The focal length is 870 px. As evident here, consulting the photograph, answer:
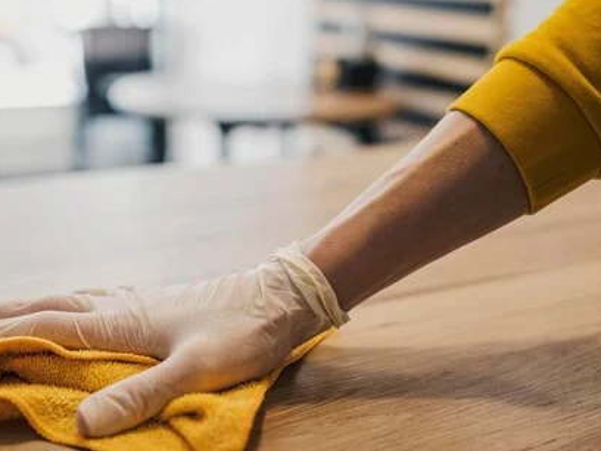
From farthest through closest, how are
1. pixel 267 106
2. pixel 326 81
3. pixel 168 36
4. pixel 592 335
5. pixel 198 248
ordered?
pixel 168 36, pixel 326 81, pixel 267 106, pixel 198 248, pixel 592 335

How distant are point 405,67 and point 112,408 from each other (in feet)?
12.3

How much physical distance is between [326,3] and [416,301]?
420cm

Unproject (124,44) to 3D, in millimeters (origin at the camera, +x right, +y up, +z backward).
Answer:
(-856, 876, -4245)

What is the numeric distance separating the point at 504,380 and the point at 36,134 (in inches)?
200

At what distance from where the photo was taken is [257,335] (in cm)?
69

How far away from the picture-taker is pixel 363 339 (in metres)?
0.80

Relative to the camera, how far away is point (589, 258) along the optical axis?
1.03m

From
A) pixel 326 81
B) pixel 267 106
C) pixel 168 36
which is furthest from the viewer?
pixel 168 36

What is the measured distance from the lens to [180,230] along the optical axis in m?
1.07

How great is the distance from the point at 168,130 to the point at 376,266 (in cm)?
325

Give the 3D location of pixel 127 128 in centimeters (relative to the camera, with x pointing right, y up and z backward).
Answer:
(-81, 45, -405)

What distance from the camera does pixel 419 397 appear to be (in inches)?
27.4

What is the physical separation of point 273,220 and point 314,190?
17cm

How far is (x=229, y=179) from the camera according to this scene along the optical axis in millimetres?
1339

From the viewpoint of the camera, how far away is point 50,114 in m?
5.83

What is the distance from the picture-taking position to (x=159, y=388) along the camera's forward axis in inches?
24.4

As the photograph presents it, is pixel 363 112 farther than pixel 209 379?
Yes

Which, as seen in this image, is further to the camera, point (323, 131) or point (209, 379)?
point (323, 131)

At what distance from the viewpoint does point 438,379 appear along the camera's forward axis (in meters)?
0.73

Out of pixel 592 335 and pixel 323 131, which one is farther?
pixel 323 131

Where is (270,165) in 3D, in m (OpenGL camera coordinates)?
(-0.05, 0.10, -1.43)

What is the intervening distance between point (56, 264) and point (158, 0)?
16.3 ft
